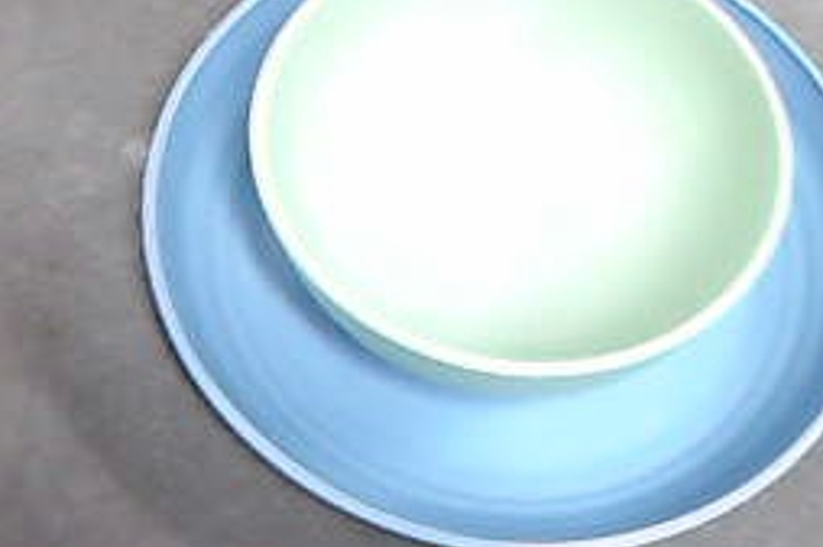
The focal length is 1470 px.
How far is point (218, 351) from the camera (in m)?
0.378
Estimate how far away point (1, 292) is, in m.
0.396
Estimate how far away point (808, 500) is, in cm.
38.6
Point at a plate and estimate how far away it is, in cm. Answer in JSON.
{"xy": [798, 347], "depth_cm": 39.9}
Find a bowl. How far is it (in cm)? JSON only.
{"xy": [523, 140], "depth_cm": 43.5}
